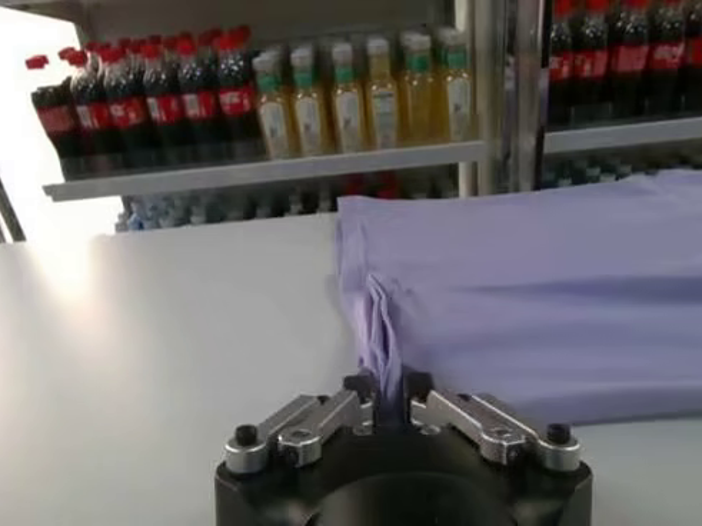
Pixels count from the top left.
Query: what is distance of pixel (259, 313) to the camera
(Unit: centimeters)
Result: 30.4 centimeters.
Query: Relative to the camera, is pixel (225, 310) nearer than pixel (222, 140)?
Result: Yes.
Query: Need depth of pixel (69, 365) from the camera. (Unit: centimeters)
Result: 27.7 centimeters.
Query: What distance separates pixel (225, 310) from pixel (122, 137) in centimeters?
Result: 77.9 centimeters.
Query: how far away is pixel (196, 505) from the camera in this shot
(Unit: centimeters)
Result: 18.5 centimeters.
